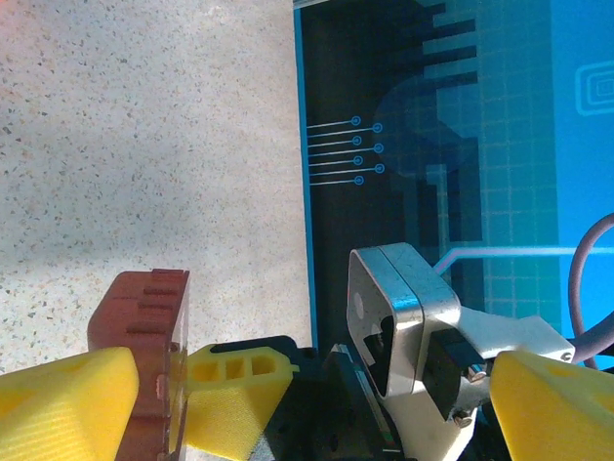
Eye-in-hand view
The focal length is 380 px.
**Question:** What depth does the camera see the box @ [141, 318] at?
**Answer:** 0.101 m

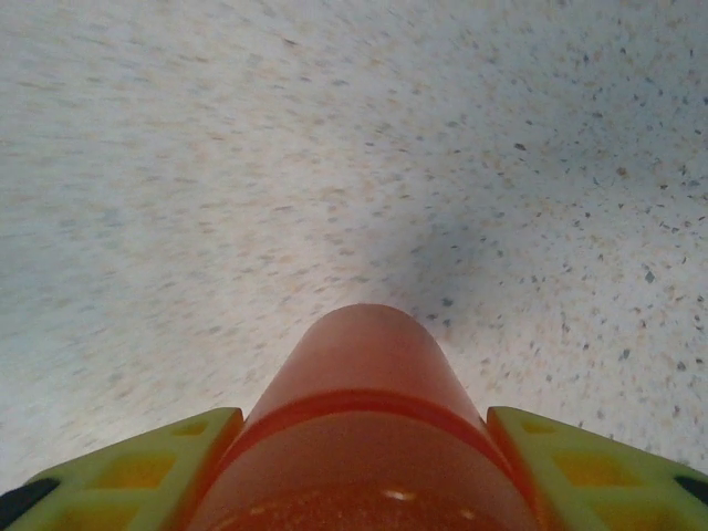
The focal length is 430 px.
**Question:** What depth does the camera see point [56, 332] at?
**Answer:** 0.227 m

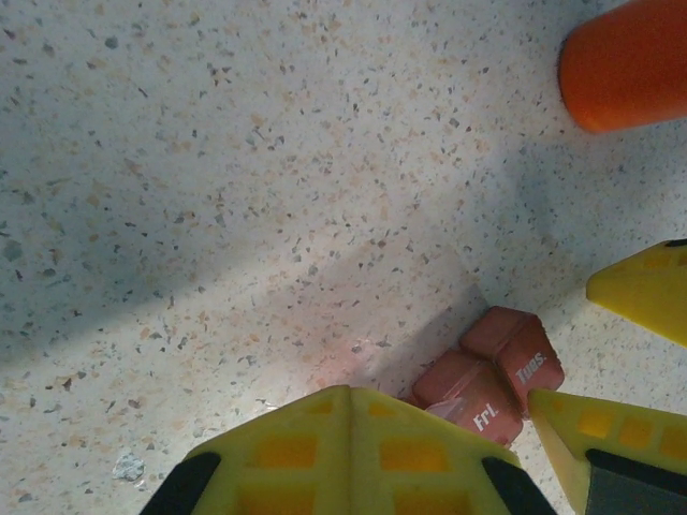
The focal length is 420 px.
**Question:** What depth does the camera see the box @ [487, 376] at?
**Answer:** 0.157 m

